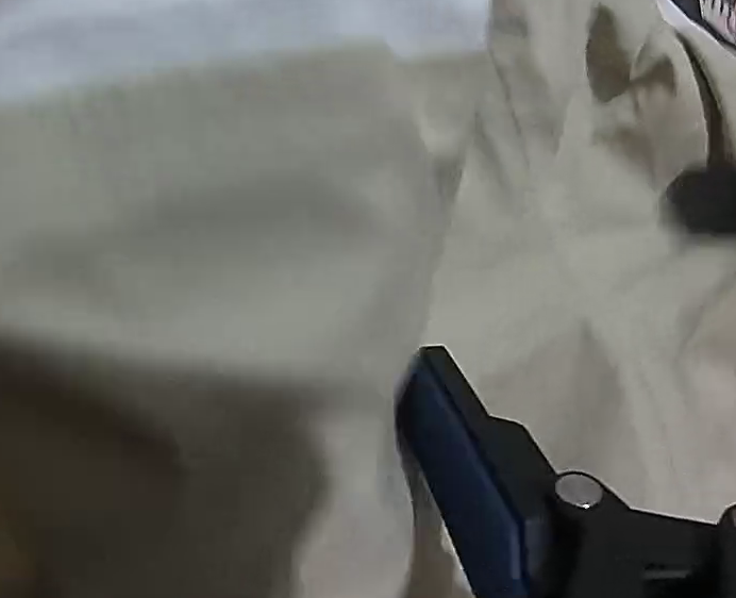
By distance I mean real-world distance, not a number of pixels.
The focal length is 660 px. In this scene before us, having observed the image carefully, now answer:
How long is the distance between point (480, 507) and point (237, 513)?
33 mm

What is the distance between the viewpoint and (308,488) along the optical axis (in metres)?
0.09

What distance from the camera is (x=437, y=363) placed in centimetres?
11.0

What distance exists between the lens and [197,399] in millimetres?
83

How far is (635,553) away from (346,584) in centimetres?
4.3

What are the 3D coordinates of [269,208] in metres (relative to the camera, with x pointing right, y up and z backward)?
(-0.014, 0.013, -0.090)

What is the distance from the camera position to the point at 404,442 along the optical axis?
0.11 metres

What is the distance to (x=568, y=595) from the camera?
6.6 centimetres

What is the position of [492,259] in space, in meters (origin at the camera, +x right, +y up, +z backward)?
(0.031, 0.009, -0.157)

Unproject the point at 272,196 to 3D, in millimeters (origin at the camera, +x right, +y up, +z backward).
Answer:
(-13, 14, -90)

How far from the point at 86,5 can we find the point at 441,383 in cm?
7.9

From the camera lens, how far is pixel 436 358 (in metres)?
0.11

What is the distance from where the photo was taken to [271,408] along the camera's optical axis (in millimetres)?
87

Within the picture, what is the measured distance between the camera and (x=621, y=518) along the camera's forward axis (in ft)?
0.26

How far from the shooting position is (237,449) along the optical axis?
0.09 meters

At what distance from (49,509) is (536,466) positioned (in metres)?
0.07

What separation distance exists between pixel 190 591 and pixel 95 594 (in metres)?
0.01

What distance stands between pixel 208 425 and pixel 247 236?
1.04 inches
